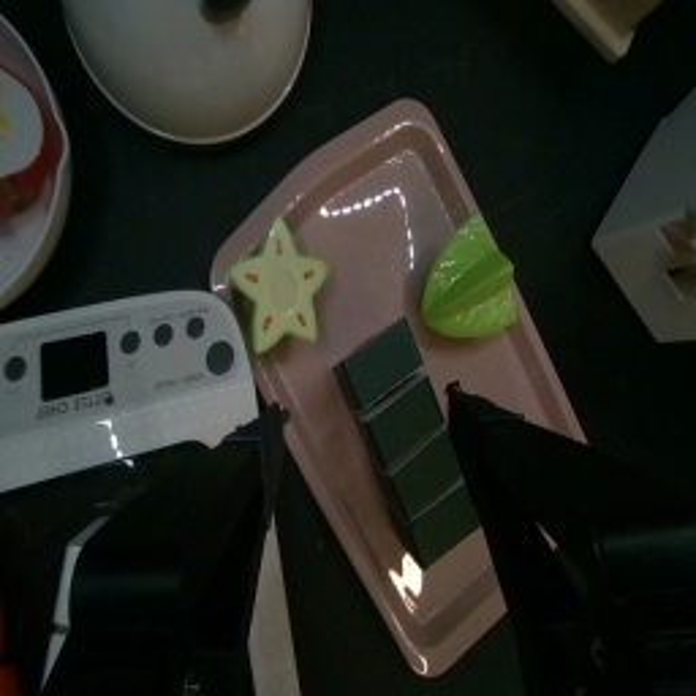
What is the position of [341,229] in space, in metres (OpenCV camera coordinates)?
(-0.005, -0.051, 0.238)

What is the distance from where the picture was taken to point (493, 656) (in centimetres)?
25.2

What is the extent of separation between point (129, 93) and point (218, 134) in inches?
1.67

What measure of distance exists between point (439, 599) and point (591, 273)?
180 millimetres

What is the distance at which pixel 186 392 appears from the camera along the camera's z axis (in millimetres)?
193

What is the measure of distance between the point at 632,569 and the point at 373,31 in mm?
245

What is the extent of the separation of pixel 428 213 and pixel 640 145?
0.519 ft

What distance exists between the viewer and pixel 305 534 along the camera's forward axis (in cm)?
23.2

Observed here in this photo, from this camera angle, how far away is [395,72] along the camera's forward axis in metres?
0.249

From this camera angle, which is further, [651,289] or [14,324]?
[651,289]

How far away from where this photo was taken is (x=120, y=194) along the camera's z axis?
0.713ft

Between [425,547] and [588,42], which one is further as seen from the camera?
[588,42]

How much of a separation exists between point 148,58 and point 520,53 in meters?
0.216

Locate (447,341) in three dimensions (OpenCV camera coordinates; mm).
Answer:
(57, -4, 249)

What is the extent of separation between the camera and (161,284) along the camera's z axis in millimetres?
220

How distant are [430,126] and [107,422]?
0.203 metres

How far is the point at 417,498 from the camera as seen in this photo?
20.5 cm

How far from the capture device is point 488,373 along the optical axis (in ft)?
0.832

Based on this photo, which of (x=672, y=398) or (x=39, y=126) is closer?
(x=39, y=126)

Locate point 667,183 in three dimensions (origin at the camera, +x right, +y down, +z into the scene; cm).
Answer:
(17.5, -6.9, 23.3)

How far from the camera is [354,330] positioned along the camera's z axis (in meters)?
0.238
